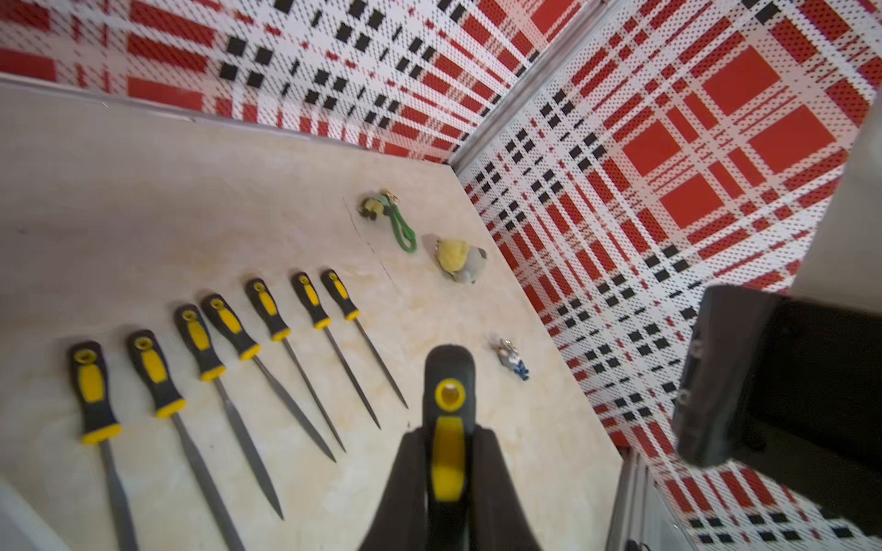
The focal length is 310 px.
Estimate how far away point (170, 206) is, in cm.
29.2
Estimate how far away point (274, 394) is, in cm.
27.4
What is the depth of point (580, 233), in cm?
68.9
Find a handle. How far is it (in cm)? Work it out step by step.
Pixel: (145, 352)
Edges: (135, 331), (173, 413)
Size in pixels = sqrt((173 - 135)^2 + (413 - 331)^2) = 90 px
Real size: about 6.2 cm
Distance from the camera = focal length * real size / size in pixels = 310 * 6.2 / 90 = 21.4 cm
